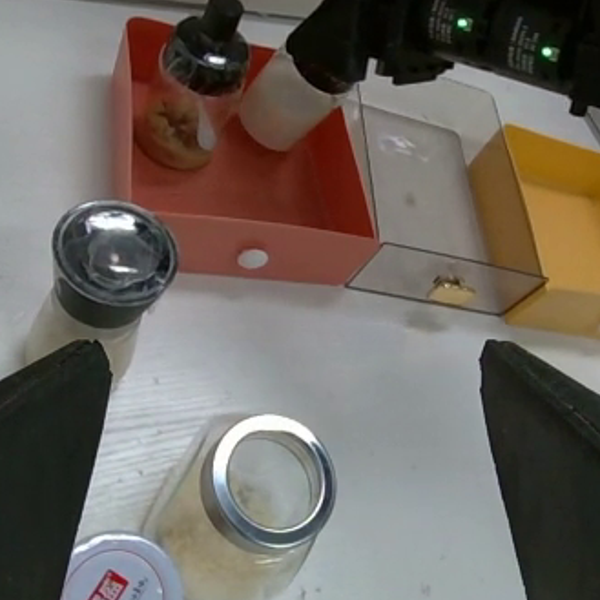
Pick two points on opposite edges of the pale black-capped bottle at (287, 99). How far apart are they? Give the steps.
True span ≈ 5.9 cm
Endpoints: (258, 75), (317, 124)
Span in pixels = √((317 − 258)² + (124 − 75)²) = 77 px
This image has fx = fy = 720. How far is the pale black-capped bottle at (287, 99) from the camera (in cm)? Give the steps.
Depth = focal length × true span / span in pixels = 720 × 5.9 / 77 = 55.2 cm
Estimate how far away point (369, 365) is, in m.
0.543
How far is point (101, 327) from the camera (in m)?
0.362
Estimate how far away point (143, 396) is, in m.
0.452
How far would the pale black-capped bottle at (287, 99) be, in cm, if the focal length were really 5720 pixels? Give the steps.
Depth = focal length × true span / span in pixels = 5720 × 5.9 / 77 = 438.3 cm
